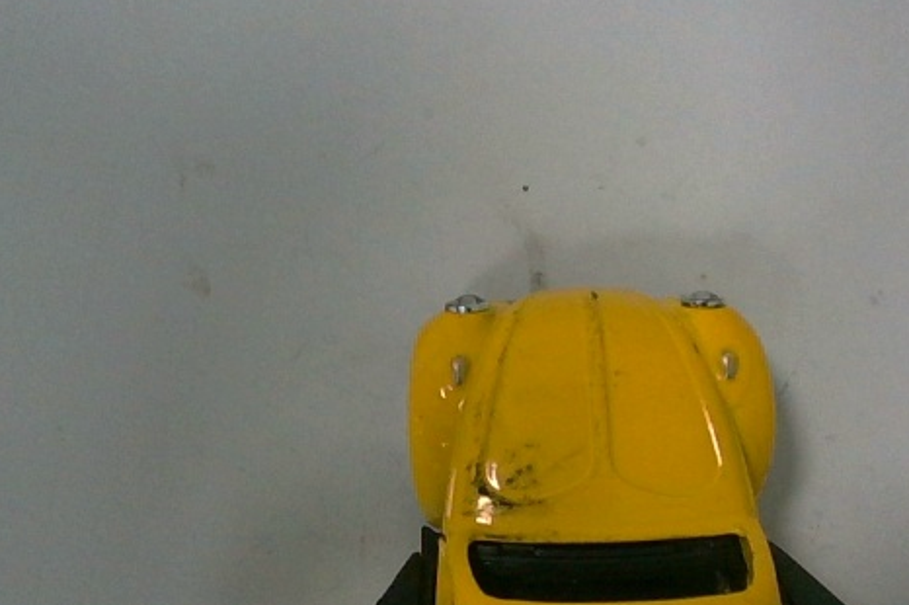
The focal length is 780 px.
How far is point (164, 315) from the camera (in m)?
0.123
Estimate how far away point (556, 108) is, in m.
0.134
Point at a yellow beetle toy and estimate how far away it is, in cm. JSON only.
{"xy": [601, 582], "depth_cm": 8.3}
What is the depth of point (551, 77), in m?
0.135
